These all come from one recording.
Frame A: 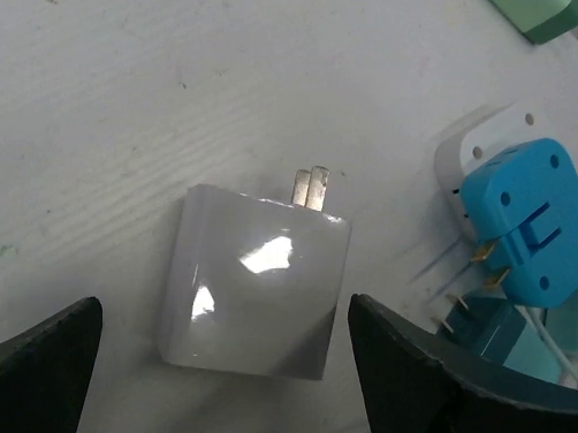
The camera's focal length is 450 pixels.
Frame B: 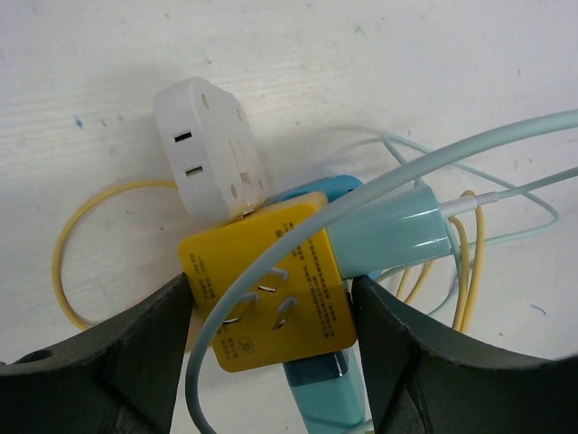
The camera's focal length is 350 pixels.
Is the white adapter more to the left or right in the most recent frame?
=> Left.
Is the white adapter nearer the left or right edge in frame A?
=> Right.
